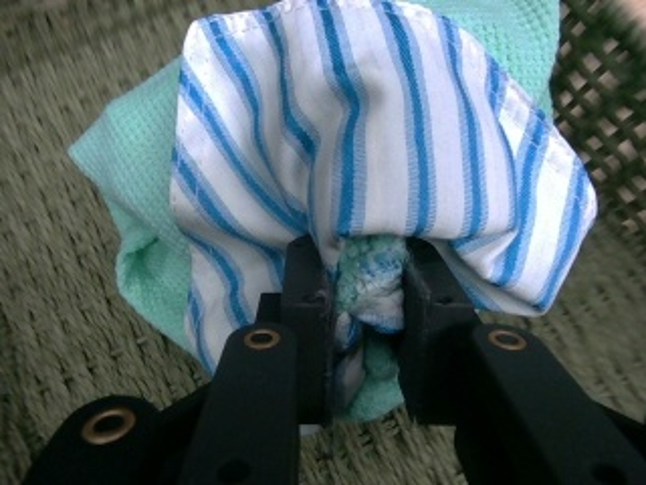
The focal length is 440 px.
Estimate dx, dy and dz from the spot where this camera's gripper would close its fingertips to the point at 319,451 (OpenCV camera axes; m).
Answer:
(-0.010, 0.072, 0.053)

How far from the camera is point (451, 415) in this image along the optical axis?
0.081m

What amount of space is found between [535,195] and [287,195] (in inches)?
2.11

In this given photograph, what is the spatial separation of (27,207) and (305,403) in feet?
0.607

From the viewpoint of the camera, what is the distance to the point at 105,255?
0.191 meters

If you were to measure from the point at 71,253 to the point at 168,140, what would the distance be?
0.370 feet

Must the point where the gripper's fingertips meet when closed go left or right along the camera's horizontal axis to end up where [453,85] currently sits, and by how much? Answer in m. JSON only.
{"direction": "right", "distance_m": 0.017}

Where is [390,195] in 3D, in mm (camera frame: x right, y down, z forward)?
(13, -9, 83)

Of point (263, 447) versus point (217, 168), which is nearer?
point (263, 447)

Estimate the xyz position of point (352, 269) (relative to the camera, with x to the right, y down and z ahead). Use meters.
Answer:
(0.006, 0.005, 0.088)

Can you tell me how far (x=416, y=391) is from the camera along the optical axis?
81 mm

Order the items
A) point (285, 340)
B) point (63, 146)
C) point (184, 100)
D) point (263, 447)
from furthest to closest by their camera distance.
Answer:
point (63, 146), point (184, 100), point (285, 340), point (263, 447)

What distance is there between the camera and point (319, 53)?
0.286 feet

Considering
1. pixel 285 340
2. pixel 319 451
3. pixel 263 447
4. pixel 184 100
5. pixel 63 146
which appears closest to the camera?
pixel 263 447

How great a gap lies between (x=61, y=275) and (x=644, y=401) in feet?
0.803

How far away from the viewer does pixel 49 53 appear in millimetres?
226

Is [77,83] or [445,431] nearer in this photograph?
[445,431]

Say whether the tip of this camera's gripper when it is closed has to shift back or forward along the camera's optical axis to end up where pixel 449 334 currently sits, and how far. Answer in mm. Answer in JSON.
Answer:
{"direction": "back", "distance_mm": 36}

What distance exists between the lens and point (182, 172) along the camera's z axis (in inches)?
3.83

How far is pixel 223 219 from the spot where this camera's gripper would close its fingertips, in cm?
3.7

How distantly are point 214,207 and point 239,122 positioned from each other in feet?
0.066

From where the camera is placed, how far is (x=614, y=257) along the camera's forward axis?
0.187 m

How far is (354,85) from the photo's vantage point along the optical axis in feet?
0.278

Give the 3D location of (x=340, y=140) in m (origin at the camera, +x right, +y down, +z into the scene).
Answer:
(0.003, -0.020, 0.085)

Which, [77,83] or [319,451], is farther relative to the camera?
[77,83]

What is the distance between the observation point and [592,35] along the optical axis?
6.09 inches
